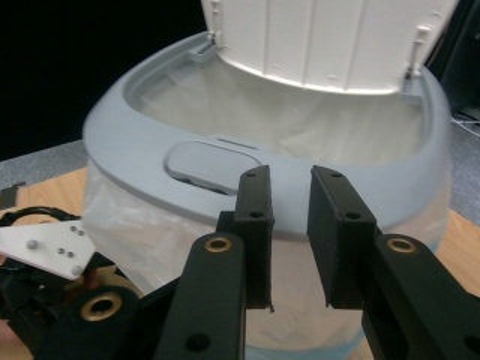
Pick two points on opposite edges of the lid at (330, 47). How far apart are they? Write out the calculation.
Real span ~ 15.3 cm
Endpoints: (218, 47), (431, 47)
Span in the image = 431 - 218 = 213 px
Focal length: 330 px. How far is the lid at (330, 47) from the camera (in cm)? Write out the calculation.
Distance from the camera = focal length * real span / span in the image = 330 * 15.3 / 213 = 23.7 cm
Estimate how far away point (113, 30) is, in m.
1.117
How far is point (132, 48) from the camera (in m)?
1.191
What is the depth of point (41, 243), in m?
0.235
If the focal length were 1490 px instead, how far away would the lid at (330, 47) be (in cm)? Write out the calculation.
Distance from the camera = focal length * real span / span in the image = 1490 * 15.3 / 213 = 107.0 cm
